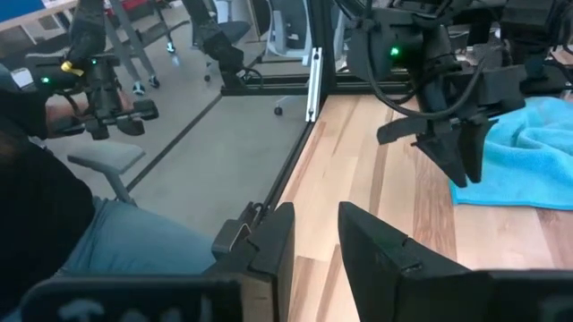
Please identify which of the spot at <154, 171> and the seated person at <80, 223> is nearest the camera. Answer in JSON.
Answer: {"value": "seated person at <80, 223>"}
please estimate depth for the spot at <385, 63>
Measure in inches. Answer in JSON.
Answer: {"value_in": 12.9}
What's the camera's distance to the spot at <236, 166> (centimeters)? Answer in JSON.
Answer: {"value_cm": 188.9}
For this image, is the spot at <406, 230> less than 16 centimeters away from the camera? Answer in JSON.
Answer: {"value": false}
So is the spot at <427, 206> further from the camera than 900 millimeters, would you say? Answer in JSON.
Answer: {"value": false}
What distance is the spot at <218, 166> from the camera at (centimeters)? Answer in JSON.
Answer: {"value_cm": 192.6}
